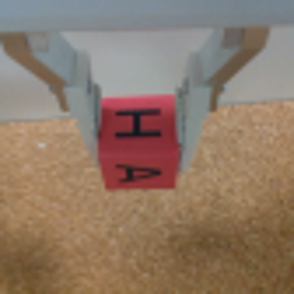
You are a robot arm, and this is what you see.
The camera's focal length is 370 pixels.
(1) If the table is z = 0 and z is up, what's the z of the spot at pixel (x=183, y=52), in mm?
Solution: 61
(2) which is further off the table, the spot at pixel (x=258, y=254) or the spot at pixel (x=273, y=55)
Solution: spot at pixel (x=273, y=55)
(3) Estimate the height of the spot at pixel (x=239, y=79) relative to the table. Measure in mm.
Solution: 20
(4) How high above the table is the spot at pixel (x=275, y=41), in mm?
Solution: 54
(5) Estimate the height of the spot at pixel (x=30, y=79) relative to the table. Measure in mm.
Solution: 45
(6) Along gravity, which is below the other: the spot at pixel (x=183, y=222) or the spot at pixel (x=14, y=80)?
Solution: spot at pixel (x=183, y=222)
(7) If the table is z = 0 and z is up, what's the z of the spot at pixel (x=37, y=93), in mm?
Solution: 30
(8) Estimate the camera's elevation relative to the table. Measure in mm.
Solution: 251
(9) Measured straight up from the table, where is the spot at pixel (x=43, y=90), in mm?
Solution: 33
